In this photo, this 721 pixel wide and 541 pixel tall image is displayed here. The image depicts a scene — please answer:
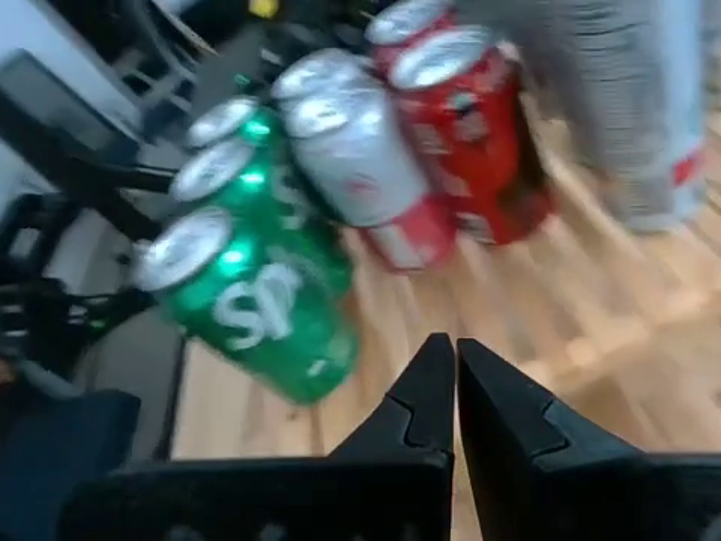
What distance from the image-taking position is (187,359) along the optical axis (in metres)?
0.739

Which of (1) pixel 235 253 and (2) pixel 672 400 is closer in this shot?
(1) pixel 235 253

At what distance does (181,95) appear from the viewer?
2882 millimetres

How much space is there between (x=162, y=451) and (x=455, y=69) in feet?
1.949

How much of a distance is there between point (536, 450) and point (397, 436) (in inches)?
0.69

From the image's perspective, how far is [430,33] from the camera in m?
0.289

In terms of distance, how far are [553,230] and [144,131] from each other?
330.8 centimetres

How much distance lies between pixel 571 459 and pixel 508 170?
230 millimetres

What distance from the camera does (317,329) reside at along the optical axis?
11.05 inches

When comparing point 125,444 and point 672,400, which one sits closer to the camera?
point 672,400

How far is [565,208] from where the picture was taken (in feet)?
1.002

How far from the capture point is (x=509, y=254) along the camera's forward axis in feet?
1.006

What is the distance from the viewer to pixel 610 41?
185mm

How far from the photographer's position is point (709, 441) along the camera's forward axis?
0.323 metres

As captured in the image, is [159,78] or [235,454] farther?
[159,78]

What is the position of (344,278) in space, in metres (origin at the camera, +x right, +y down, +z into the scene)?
(-0.010, 0.006, 0.350)

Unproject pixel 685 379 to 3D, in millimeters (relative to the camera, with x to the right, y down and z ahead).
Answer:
(257, 86, 356)
